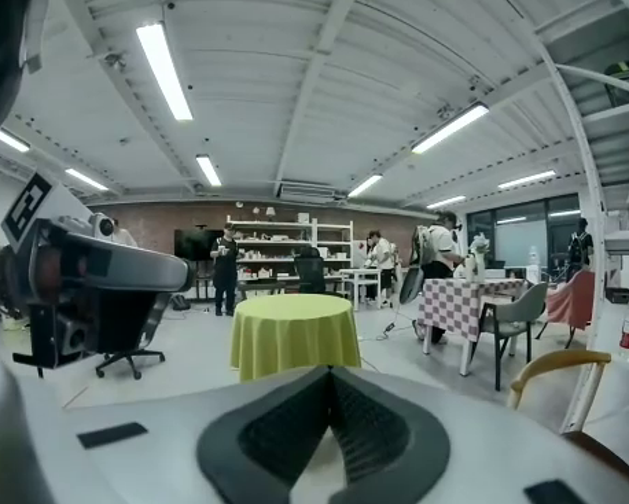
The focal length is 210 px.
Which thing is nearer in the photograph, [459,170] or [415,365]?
[415,365]

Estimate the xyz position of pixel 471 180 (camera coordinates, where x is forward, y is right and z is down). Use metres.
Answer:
(3.566, 3.263, -1.572)

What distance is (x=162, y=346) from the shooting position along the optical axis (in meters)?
1.94

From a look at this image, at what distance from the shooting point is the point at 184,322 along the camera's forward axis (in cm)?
296.7

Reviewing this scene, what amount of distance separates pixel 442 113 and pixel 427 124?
2.280 ft

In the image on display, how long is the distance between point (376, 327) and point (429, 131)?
294.7cm

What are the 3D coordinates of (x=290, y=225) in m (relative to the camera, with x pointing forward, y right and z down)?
(4.816, -0.562, -0.610)

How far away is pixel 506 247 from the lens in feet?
12.42

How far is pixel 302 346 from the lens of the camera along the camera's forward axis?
2.575 ft

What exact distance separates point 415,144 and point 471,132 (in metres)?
1.00

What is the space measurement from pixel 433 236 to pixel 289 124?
94.26 inches

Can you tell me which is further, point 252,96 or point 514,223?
point 514,223

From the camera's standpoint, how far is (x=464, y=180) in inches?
146.86

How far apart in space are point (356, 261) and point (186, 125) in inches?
167.60

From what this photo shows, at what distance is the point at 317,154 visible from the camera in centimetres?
350.3

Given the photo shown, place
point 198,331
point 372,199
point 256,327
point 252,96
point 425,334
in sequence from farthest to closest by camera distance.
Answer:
point 372,199 → point 198,331 → point 252,96 → point 425,334 → point 256,327

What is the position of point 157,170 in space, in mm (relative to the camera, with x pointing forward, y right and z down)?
(3624, -3222, -1686)

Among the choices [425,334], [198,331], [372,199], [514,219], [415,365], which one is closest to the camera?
[415,365]

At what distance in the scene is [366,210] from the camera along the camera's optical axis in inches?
210.27

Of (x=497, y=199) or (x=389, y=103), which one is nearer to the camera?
(x=389, y=103)

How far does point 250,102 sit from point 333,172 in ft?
7.64

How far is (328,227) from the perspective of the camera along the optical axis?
5009 mm

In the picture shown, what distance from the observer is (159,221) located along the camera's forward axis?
4.49 m
